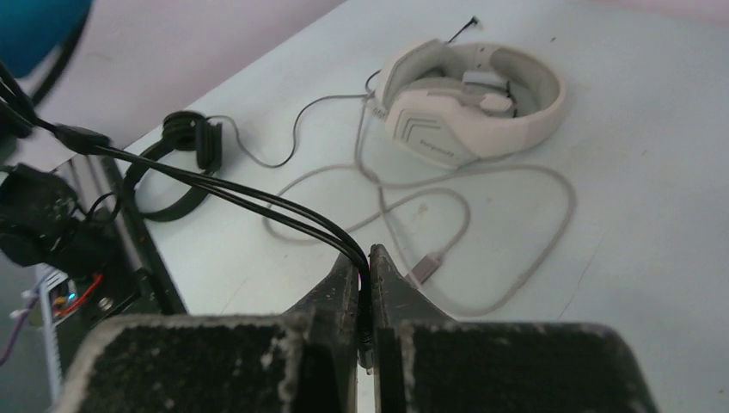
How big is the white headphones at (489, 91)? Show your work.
Physical span ~ 20.4 cm
Edge pixels: (386, 118), (556, 74)
Span in pixels = sqrt((556 - 386)**2 + (118 - 74)**2) = 176 px
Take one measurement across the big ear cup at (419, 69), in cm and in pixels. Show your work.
Physical span ~ 10.2 cm
Edge pixels: (376, 88), (456, 54)
Span in pixels = sqrt((456 - 376)**2 + (88 - 54)**2) = 87 px
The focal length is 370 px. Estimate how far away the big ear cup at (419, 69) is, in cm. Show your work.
Distance from the camera = focal length * physical span / span in pixels = 370 * 10.2 / 87 = 43.4 cm
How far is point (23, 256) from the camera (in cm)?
38.9
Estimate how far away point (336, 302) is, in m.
0.087
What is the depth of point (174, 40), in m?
0.677
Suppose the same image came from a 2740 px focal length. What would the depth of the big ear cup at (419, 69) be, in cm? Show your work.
Distance from the camera = focal length * physical span / span in pixels = 2740 * 10.2 / 87 = 321.2 cm
